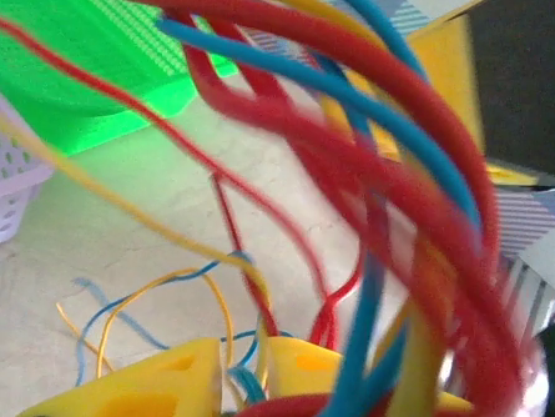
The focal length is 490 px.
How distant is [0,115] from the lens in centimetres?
29.7

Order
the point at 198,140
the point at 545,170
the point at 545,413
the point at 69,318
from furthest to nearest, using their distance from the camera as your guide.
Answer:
1. the point at 198,140
2. the point at 545,413
3. the point at 69,318
4. the point at 545,170

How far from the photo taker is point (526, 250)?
695mm

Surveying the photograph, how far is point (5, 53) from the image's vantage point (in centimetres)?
43.4

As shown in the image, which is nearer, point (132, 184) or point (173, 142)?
point (132, 184)

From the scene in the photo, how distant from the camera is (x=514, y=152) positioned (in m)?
0.125

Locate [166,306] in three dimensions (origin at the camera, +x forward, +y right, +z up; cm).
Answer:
(36.6, -8.3, -7.3)

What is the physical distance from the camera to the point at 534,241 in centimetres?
68.6

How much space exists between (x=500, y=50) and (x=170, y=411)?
11.0 cm

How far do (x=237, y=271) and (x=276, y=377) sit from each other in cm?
35.0

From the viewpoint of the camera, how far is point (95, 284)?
0.346 metres

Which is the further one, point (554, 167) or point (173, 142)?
point (173, 142)

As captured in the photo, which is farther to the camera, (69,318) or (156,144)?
(156,144)

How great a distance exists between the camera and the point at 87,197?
38.8cm

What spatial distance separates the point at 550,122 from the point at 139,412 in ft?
0.382

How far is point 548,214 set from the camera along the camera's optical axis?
26.16 inches

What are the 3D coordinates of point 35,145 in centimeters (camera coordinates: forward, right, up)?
(28.9, -14.9, 3.9)

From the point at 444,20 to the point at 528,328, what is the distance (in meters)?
0.569

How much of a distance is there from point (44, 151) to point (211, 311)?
174 mm

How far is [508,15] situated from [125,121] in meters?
0.345

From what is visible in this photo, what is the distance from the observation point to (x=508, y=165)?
0.125m

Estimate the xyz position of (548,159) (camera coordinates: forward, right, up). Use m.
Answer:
(0.127, 0.068, 0.013)

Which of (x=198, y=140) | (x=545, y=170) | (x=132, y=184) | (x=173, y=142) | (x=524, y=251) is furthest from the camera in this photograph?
(x=524, y=251)
